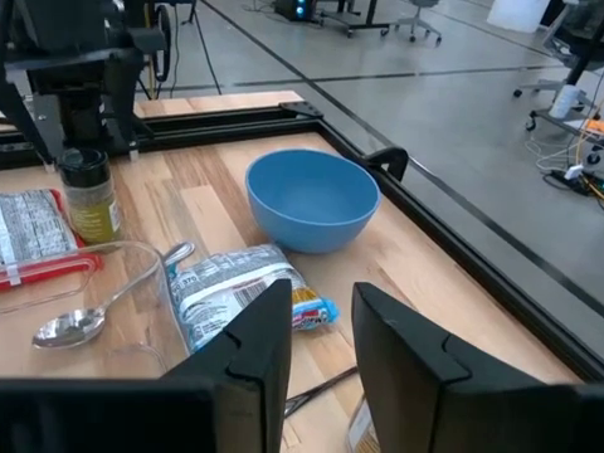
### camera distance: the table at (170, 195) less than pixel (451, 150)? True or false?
true

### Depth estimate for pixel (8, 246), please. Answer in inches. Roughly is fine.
Estimated at 15 in.

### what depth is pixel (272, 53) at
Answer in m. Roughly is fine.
Somewhere near 3.96 m.

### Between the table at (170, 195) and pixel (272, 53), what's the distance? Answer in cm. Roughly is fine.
My estimate is 381 cm.

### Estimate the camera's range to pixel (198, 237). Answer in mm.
469 mm or so.

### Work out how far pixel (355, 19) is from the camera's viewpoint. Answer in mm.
I'd say 5143 mm.

